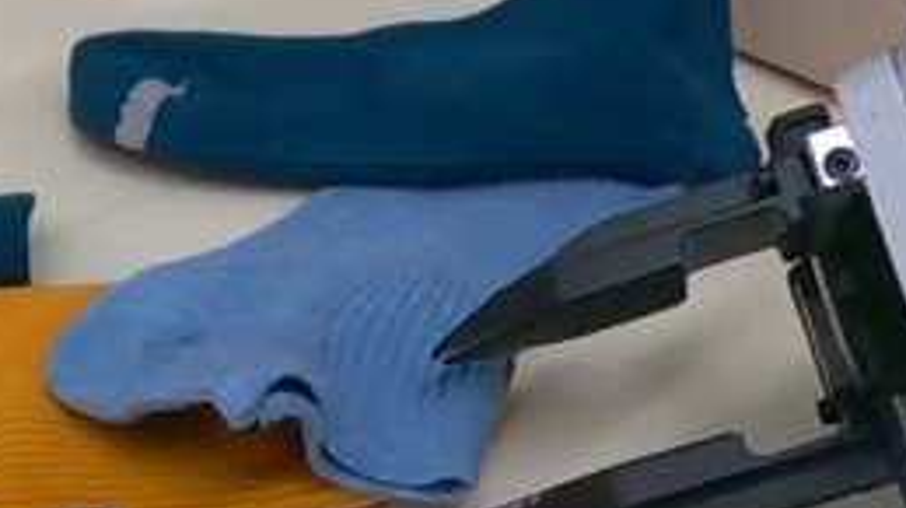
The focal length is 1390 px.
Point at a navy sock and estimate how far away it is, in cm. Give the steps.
Location: (599, 71)
Edge pixels: (92, 136), (729, 39)
Apparent size = √((729 - 92)² + (136 - 39)²) = 644 px
True size ≈ 18.2 cm
Depth = focal length · true size / apparent size = 1390 · 18.2 / 644 = 39.3 cm
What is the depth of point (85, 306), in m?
0.294
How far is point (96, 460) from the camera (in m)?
0.267
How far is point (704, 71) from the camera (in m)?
0.394
